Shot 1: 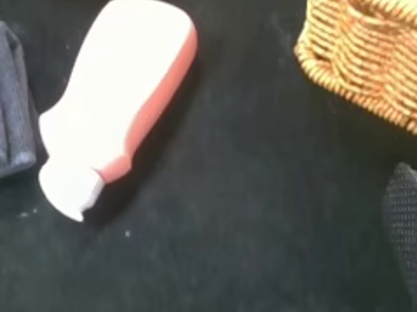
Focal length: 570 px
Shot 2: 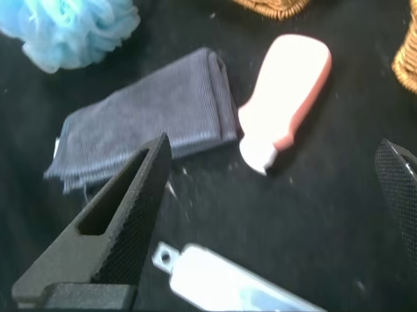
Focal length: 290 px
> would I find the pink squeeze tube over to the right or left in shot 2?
right
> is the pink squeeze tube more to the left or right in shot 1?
left
